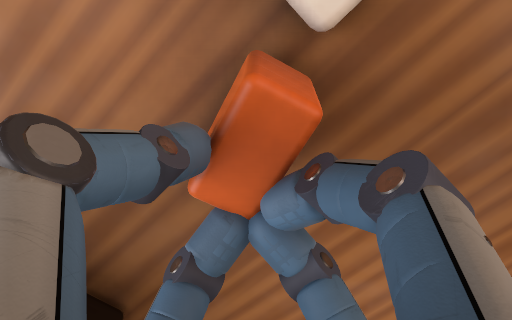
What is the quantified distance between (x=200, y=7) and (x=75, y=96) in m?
0.067

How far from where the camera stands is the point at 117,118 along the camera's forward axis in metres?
0.164

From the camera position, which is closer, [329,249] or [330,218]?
[330,218]

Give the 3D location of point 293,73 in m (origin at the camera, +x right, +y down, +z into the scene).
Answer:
(0.014, -0.032, 0.133)

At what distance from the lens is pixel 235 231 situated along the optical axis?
128 mm

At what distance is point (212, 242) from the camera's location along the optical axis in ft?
0.416

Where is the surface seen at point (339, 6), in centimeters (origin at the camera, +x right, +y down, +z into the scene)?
(2.8, -5.2, 12.5)

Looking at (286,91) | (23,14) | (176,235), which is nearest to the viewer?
(286,91)

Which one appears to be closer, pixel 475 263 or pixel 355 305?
pixel 475 263

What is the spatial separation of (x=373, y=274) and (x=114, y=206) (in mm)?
153

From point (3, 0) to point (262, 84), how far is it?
108 millimetres

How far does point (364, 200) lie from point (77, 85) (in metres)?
0.131

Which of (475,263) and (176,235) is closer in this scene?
(475,263)

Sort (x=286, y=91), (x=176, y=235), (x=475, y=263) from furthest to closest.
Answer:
(x=176, y=235) > (x=286, y=91) > (x=475, y=263)

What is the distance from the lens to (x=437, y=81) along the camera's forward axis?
0.158 meters

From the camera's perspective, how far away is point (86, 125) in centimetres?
16.5

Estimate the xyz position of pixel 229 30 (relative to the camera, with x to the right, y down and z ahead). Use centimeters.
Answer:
(-1.0, -5.1, 14.5)

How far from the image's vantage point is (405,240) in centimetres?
6.4

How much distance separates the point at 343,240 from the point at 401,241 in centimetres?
14.5

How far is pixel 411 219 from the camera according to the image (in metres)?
0.066

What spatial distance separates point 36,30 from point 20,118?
0.322 ft

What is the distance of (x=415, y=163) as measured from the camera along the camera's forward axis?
0.077 metres

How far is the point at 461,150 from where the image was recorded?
0.176 m
